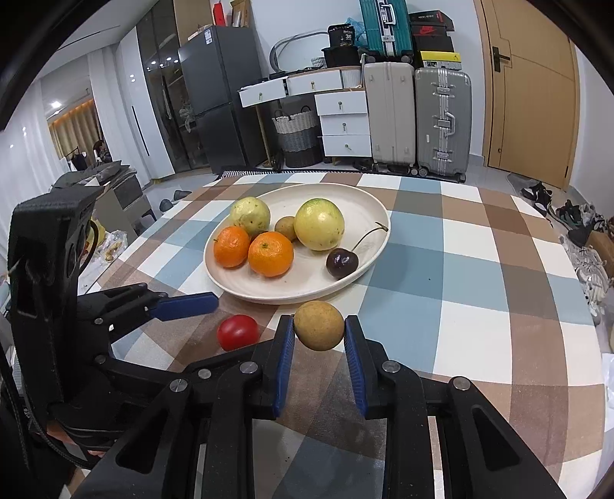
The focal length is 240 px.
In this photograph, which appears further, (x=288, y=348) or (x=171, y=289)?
(x=171, y=289)

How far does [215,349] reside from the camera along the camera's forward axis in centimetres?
19.8

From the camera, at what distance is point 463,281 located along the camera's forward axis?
20.4cm

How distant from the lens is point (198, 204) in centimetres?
45.8

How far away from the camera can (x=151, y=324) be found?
9.00 inches

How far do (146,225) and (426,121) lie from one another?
2.484 m

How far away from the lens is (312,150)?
2.015 meters

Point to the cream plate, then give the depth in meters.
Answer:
[368, 207], 0.295 meters

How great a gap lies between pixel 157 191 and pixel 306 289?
3532 millimetres

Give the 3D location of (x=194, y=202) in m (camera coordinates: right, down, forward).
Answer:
(-0.285, -0.147, 0.479)

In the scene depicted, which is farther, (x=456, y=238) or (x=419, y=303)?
(x=456, y=238)

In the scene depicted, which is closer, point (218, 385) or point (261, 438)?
point (218, 385)

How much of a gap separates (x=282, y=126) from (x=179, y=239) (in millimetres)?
1901

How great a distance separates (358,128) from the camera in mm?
1642

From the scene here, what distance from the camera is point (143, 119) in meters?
2.260

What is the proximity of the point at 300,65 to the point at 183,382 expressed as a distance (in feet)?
8.242

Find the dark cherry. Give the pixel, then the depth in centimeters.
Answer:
(342, 263), 21.9 centimeters

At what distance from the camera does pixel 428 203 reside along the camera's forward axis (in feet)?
1.035

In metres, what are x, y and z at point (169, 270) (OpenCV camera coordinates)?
(-0.223, 0.007, 0.302)
